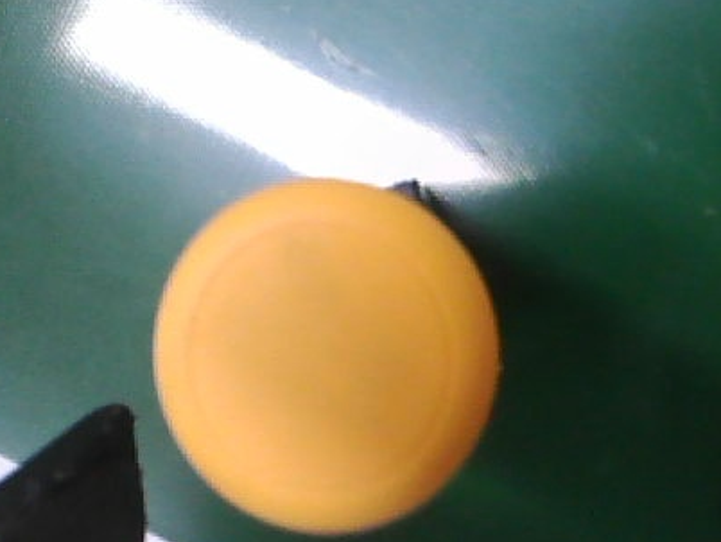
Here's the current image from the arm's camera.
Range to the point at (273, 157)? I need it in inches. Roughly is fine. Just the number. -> 7
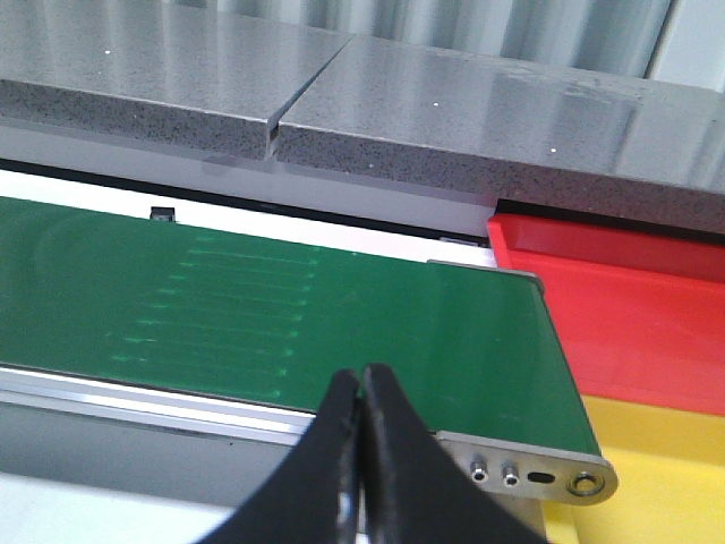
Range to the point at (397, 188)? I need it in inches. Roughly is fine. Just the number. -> 21
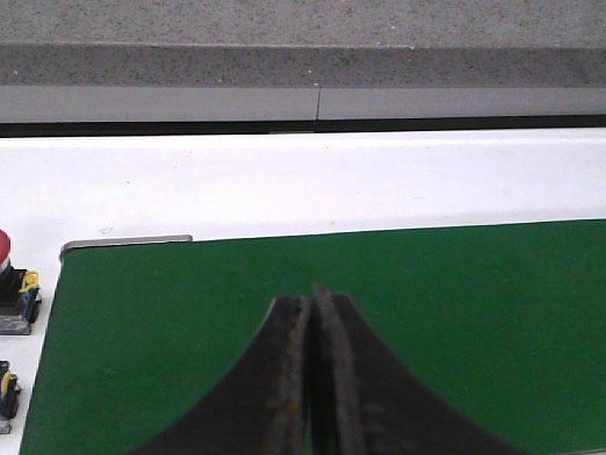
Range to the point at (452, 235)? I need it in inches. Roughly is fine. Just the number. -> 15
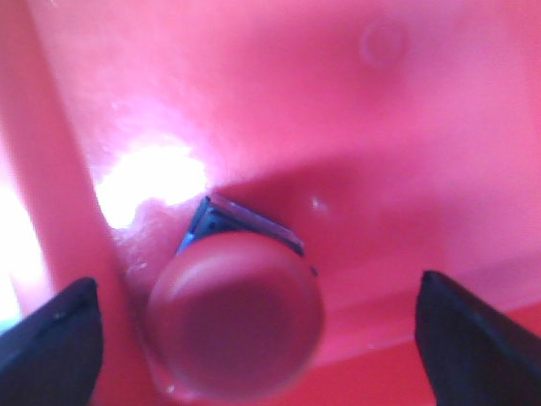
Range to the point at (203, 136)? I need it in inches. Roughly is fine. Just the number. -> 7
